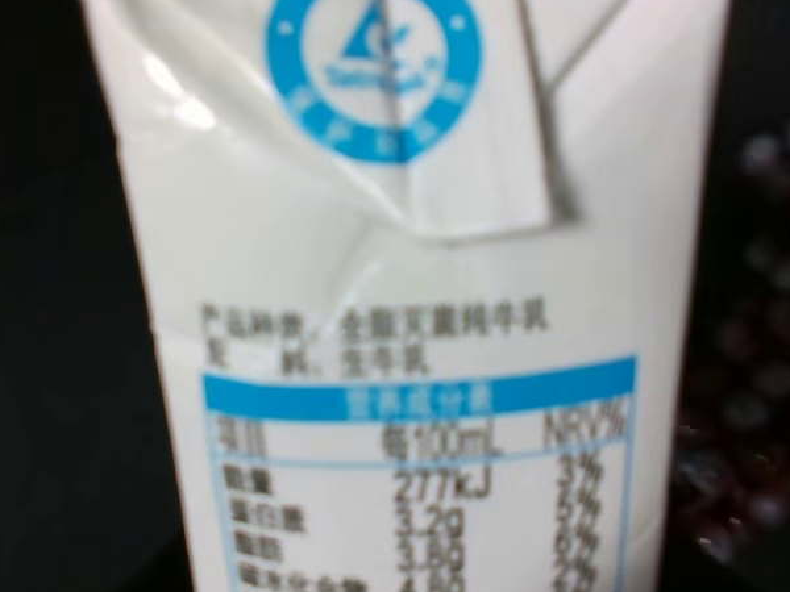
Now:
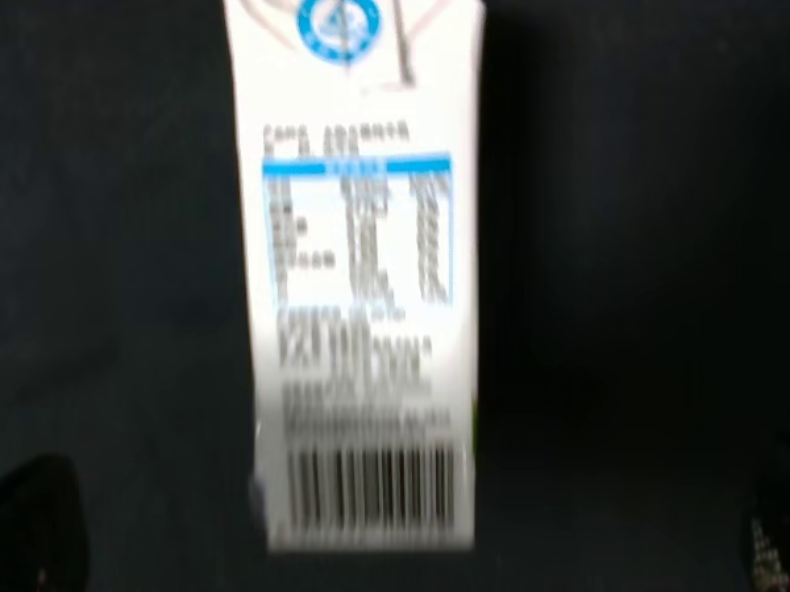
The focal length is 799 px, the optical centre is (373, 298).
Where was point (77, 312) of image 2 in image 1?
out of view
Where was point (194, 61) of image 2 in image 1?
[23, 244]
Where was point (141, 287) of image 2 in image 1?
[19, 373]
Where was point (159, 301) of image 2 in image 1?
[30, 378]
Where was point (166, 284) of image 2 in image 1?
[32, 367]
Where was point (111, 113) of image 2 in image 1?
out of view
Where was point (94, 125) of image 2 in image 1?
out of view
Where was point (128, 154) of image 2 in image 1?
out of view
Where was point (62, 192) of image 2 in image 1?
out of view
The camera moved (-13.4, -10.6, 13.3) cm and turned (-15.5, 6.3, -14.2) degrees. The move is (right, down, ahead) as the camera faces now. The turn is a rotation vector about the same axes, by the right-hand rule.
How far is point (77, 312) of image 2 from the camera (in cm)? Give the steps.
Match in image 1: out of view, so can't triangulate
Estimated depth ≈ 21.5 cm
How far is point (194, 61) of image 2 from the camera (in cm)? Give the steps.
Match in image 1: (23, 244)
Lens distortion: small
Without the rotation = (23, 244) rotated by (15.5, -6.3, 14.2) degrees = (-62, -102)
Parallax in x = -62 − 194 = -256 px
Pixels from centre = -62 − 373 = -435 px
Depth = (focal length × move right − pixels from centre × move ahead) / parallax = (799 × (-13.4) − (-435) × 13.3) / (-256) = (-10706.6 − (-5785.5)) / (-256) = -4921.1 / (-256) = 19.2 cm
